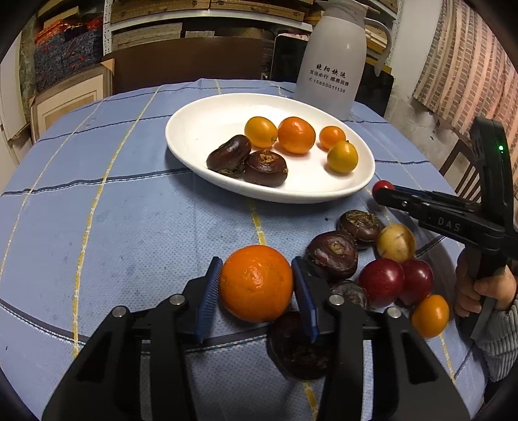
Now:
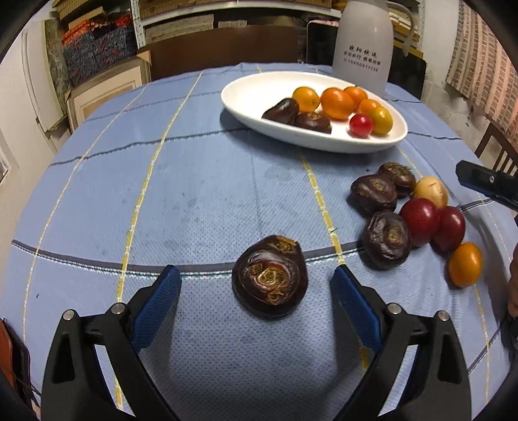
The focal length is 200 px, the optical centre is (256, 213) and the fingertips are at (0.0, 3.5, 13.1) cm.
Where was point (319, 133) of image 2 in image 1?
[269, 188]
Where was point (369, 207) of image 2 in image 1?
[325, 276]
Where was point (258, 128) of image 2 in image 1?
[202, 175]
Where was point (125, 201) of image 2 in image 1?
[67, 259]
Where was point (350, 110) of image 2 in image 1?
[311, 142]
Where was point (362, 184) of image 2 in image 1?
[319, 249]
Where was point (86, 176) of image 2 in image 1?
[32, 217]
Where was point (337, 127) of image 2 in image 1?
[295, 165]
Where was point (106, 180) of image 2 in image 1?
[50, 226]
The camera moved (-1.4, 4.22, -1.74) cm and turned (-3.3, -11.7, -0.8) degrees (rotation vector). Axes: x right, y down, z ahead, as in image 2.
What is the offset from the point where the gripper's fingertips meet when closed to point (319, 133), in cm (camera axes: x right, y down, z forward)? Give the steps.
Match in image 1: (269, 188)
Lens distortion: too large to triangulate
Depth ≈ 15.1 cm
Right of the camera ≈ 5.3 cm
Down from the camera ≈ -6.6 cm
From the fingertips = (right, down, depth) − fingertips = (5.3, -6.6, 15.1) − (0.0, 3.5, 13.1) = (5.3, -10.1, 2.0) cm
Between the fingers? no
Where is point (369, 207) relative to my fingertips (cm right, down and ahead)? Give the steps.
Match in image 1: (325, 276)
Lens distortion: too large to triangulate
Depth ≈ 13.6 cm
Right of the camera ≈ 8.7 cm
Down from the camera ≈ -0.5 cm
From the fingertips = (right, down, depth) − fingertips = (8.7, -0.5, 13.6) − (0.0, 3.5, 13.1) = (8.7, -4.0, 0.5) cm
Between the fingers? no
